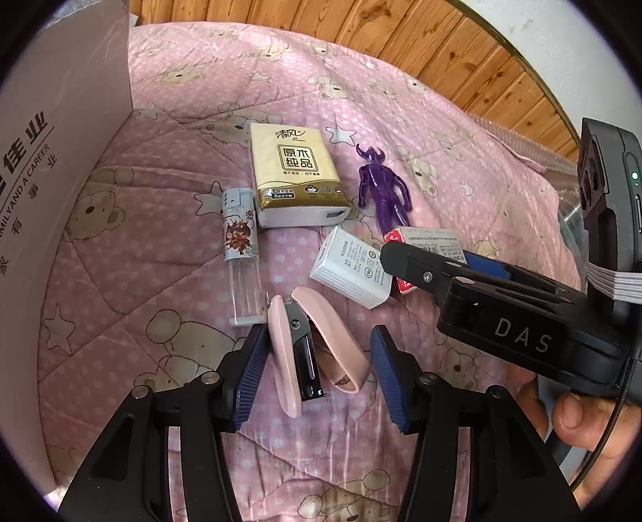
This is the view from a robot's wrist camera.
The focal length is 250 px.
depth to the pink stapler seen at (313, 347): 109 mm
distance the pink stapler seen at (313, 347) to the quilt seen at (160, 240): 101 mm
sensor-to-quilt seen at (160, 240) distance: 119 mm
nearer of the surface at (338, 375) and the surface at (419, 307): The surface at (338, 375)
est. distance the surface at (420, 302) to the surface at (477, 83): 523 mm
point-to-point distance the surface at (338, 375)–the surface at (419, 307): 79 mm
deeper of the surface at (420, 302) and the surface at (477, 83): The surface at (477, 83)
